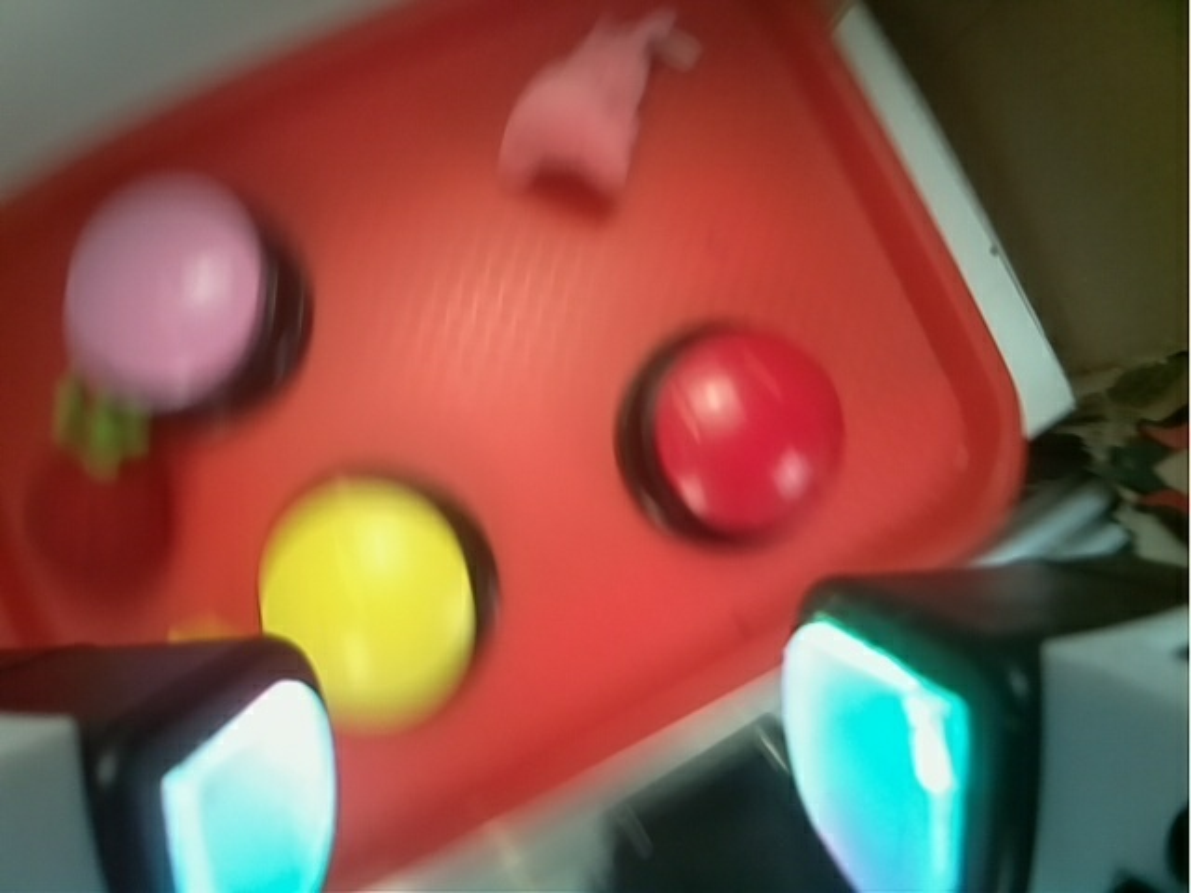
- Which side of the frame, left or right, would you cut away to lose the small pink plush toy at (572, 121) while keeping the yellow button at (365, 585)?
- Right
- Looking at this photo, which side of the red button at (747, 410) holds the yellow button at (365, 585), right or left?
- Left
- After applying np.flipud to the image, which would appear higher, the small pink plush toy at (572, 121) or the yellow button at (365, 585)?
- The yellow button
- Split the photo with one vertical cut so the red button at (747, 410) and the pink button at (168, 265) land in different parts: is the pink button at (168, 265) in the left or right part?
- Left
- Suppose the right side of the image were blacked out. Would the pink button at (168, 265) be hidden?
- No
